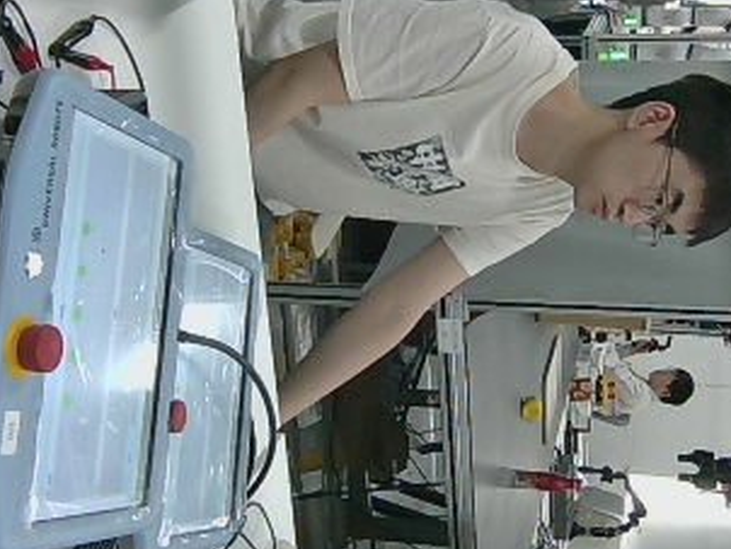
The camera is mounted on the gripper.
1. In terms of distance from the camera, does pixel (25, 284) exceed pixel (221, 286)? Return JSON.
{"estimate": false}
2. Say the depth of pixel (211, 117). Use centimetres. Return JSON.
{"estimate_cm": 112.8}
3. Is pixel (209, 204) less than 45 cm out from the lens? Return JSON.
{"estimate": false}
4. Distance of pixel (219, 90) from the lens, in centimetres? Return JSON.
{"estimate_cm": 114.1}
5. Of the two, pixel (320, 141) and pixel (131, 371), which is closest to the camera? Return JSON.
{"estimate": "pixel (131, 371)"}
